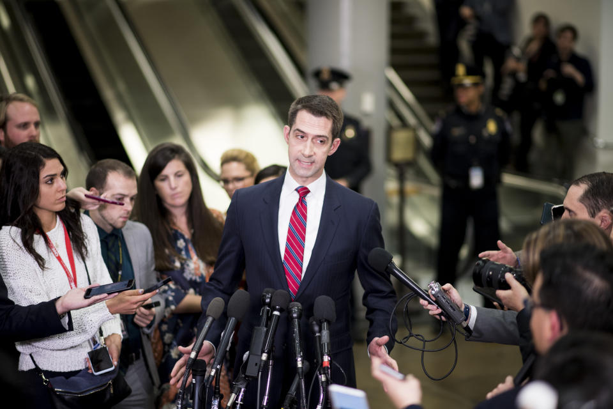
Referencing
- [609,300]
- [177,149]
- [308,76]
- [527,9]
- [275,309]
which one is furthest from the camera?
[527,9]

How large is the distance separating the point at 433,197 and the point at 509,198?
0.99 m

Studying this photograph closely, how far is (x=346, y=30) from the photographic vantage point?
7199 mm

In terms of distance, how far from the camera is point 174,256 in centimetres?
352

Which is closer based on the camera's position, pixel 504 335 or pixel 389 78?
pixel 504 335

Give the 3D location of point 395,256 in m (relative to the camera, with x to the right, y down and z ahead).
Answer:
(1.07, 0.63, 8.02)

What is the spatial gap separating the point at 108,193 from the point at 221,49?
23.7 feet

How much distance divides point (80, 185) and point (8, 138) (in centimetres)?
323

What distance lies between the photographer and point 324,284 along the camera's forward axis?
2.63 meters

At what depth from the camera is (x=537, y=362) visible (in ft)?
6.28

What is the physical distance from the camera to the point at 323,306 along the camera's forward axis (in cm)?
216

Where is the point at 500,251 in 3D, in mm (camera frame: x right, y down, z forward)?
(822, 199, 2826)

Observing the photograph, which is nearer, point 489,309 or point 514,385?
point 514,385

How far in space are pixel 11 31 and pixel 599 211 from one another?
8467 mm

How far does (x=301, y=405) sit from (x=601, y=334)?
2.97ft

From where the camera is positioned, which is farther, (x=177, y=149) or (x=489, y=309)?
(x=177, y=149)

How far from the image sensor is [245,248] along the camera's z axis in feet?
8.92

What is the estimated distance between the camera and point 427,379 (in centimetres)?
541

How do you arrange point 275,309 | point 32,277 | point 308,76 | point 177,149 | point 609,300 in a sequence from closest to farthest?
point 609,300
point 275,309
point 32,277
point 177,149
point 308,76

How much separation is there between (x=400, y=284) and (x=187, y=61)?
4721 millimetres

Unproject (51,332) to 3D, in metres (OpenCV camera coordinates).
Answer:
(-0.99, 0.50, 2.58)

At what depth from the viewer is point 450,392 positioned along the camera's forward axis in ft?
16.8

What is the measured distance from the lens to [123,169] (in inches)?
134
